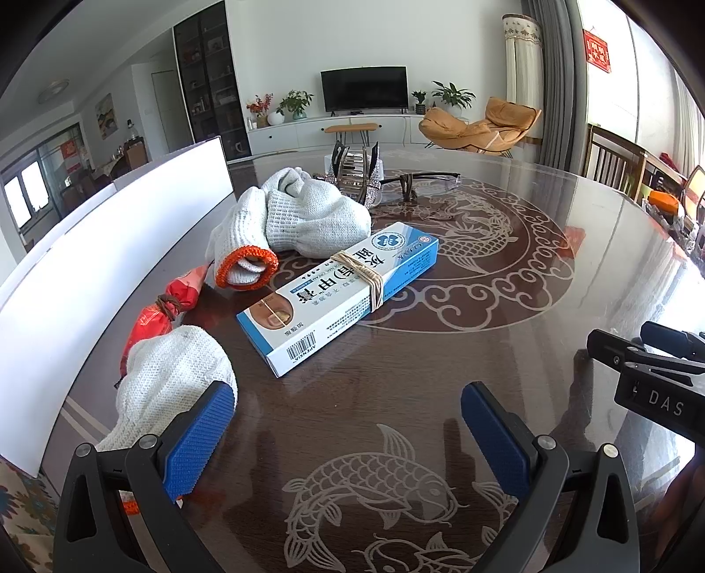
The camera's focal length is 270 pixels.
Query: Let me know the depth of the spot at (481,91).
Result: roughly 179.9 centimetres
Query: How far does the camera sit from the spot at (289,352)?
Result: roughly 13.3 centimetres
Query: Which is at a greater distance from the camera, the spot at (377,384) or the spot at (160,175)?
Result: the spot at (160,175)
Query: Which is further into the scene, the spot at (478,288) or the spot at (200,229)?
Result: the spot at (200,229)
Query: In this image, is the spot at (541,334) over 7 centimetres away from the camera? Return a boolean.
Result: true
